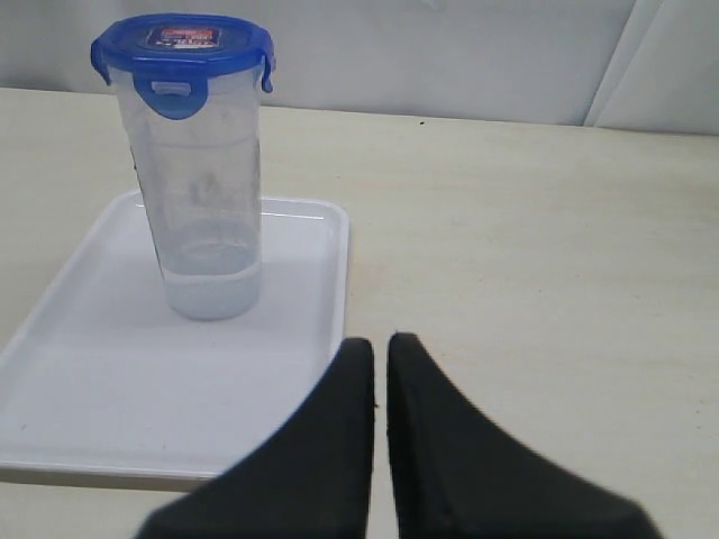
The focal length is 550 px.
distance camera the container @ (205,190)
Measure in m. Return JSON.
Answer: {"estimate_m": 0.310}
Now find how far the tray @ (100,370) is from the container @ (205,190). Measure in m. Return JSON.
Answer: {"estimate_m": 0.136}
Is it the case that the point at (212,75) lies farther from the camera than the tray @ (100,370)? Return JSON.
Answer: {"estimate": false}
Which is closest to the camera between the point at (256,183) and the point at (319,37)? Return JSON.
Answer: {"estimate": "point at (256,183)"}
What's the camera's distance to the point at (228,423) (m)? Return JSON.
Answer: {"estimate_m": 0.323}
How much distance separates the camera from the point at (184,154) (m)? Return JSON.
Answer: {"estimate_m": 0.291}
